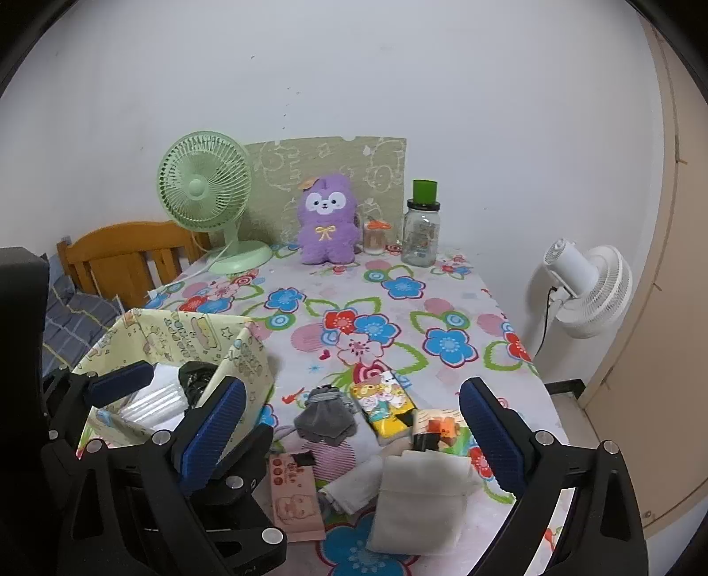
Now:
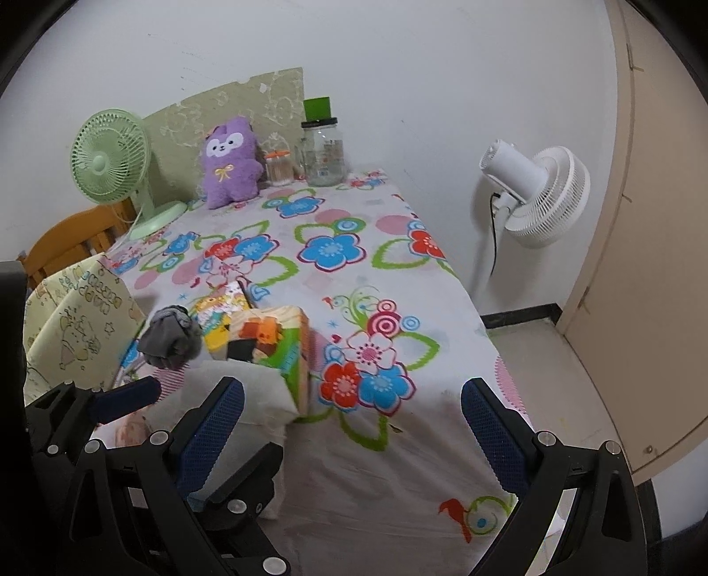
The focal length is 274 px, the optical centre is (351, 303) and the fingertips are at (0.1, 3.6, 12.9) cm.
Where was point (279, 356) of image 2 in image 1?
[458, 446]
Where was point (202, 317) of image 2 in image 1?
[367, 403]
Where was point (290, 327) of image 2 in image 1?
[464, 426]
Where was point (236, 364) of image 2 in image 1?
[438, 455]
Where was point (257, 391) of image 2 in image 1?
[463, 474]
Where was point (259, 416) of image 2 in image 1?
[465, 490]
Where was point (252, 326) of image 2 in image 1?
[435, 423]
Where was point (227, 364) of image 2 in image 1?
[430, 455]
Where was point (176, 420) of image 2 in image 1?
[367, 496]
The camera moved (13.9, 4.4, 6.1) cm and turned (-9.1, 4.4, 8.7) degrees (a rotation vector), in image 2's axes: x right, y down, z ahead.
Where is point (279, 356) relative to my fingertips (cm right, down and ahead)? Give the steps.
In image 1: (458, 446)
Lens distortion: too large to triangulate
Depth by eye ≈ 16.6 cm
Right of the camera ≈ -4.6 cm
Down from the camera ≈ 3.3 cm
Offset = (right, down, depth) − fingertips = (-4.6, 3.3, 16.6) − (0.1, 3.6, 12.9) = (-4.7, -0.3, 3.7) cm
Between the fingers? no
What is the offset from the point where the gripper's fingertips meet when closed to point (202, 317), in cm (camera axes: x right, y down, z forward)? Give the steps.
In image 1: (367, 403)
Lens distortion: too large to triangulate
Depth by eye ≈ 21.6 cm
Right of the camera ≈ -13.2 cm
Down from the camera ≈ 1.2 cm
Offset = (right, down, depth) − fingertips = (-13.2, 1.2, 21.6) − (0.1, 3.6, 12.9) = (-13.3, -2.4, 8.7) cm
Between the fingers? no
